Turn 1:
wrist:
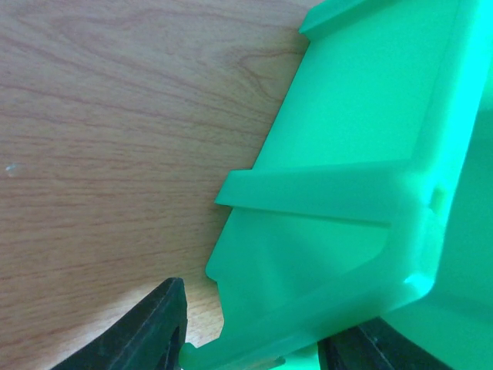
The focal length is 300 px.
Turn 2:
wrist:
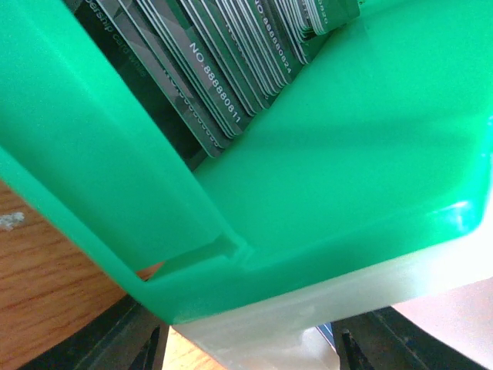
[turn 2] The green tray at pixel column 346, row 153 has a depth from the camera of 6 cm.
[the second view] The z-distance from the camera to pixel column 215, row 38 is 9 cm.
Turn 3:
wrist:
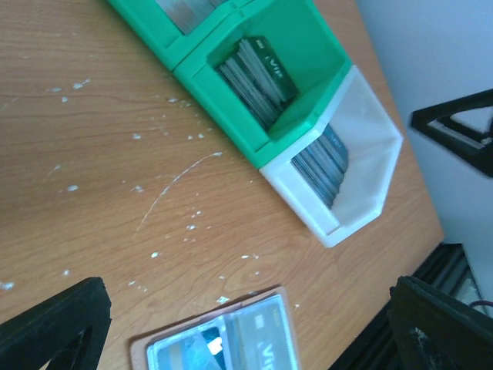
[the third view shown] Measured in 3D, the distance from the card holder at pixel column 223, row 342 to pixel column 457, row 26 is 65 cm.
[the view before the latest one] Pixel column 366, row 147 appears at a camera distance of 6 cm.
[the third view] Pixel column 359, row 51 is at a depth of 56 cm.
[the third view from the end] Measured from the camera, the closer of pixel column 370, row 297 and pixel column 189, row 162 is pixel column 370, row 297.
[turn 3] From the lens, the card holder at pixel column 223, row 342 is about 25 cm away.
